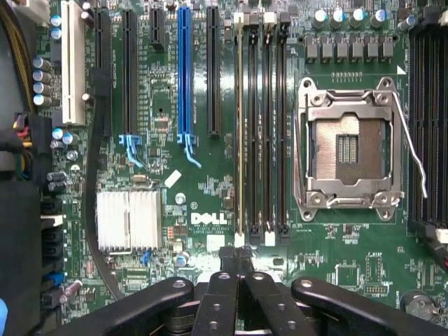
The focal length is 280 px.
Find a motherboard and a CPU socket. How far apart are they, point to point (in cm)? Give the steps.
Motherboard: at (257, 131), depth ≈ 19.9 cm
CPU socket: at (347, 146), depth ≈ 19.6 cm
Difference in the image plane ≈ 6.5 cm
Depth difference = 19.9 - 19.6 = 0.3 cm
Total distance = √(difference in the image plane² + depth difference²) = √(6.5² + 0.3²) = 6.5 cm
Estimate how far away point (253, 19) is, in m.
0.181
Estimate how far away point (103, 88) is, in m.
0.184
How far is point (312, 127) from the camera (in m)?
0.196
